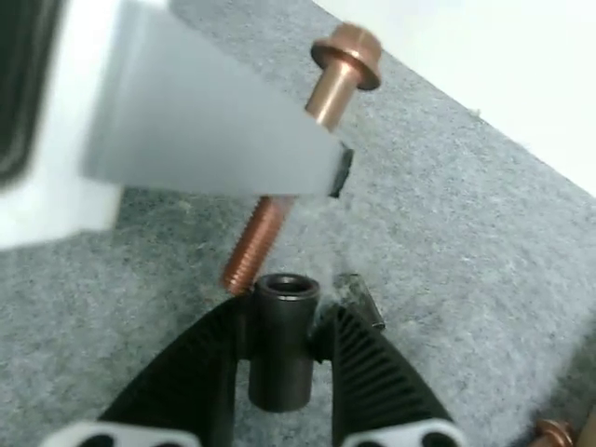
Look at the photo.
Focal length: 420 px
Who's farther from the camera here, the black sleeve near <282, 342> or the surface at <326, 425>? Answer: the surface at <326, 425>
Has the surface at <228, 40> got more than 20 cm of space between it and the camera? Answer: yes
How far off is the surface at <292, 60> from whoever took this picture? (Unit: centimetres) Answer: roughly 45.1 cm
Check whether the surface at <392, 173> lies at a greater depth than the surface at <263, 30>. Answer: no
